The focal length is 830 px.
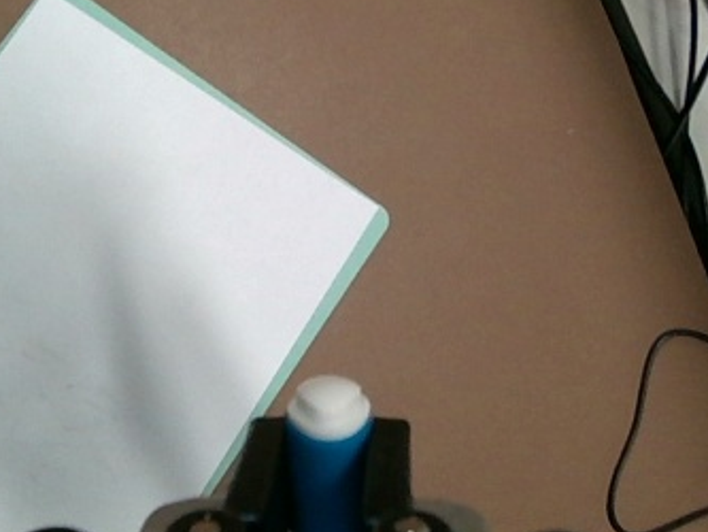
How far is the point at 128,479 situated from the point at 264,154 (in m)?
0.185

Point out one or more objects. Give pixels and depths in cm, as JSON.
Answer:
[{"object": "marker", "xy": [326, 513], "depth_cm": 14.9}]

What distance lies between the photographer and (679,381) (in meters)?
0.518

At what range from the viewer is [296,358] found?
1.514 ft

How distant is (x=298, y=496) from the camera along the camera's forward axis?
150mm

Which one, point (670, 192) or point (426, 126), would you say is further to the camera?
point (670, 192)

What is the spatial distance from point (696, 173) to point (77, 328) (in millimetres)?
380

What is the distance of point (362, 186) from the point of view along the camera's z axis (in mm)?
462

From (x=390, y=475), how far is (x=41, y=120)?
0.343 m

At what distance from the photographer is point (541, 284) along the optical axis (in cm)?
49.1

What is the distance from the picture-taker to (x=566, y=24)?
480mm

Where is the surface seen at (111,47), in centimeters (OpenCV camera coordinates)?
(-12.6, -11.4, 42.5)

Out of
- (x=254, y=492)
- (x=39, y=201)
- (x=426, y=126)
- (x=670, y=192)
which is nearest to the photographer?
(x=254, y=492)

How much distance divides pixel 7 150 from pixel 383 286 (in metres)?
0.211

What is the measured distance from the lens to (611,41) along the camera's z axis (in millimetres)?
487

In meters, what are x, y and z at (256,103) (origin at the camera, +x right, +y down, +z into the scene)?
(-0.053, -0.089, 0.444)

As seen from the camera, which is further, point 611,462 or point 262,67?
point 611,462

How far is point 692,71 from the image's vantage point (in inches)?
19.57
